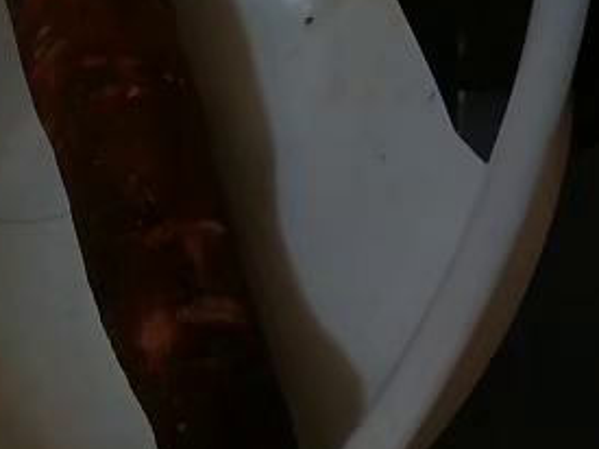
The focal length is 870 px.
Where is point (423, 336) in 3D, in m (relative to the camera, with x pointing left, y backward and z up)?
(-0.010, -0.068, -0.009)

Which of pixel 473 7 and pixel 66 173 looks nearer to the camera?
pixel 473 7

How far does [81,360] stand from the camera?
0.530 feet

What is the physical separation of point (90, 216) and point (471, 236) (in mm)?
81

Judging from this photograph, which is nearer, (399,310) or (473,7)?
(473,7)

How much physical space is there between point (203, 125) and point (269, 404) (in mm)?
49

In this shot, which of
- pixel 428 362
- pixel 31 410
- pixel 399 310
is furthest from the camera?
pixel 31 410

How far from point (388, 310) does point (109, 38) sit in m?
0.06

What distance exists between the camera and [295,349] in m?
0.13

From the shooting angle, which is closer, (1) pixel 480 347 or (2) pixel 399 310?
(1) pixel 480 347

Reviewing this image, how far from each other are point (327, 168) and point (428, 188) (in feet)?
0.07

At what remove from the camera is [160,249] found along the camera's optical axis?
0.13 metres

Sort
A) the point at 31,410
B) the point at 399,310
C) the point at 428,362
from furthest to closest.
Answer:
the point at 31,410, the point at 399,310, the point at 428,362

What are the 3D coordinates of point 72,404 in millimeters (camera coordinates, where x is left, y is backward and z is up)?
(39, -160, -32)

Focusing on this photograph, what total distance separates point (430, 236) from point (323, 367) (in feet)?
0.08

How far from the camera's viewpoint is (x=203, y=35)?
157 millimetres

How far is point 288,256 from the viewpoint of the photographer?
0.14 metres

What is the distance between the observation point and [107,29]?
0.477 feet

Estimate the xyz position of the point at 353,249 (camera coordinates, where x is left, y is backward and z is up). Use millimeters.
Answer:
(-8, -126, -4)

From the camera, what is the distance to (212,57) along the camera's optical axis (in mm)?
155

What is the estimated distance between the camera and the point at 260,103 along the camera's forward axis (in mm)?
148

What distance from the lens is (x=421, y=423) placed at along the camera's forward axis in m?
0.07

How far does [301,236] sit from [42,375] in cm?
6.2
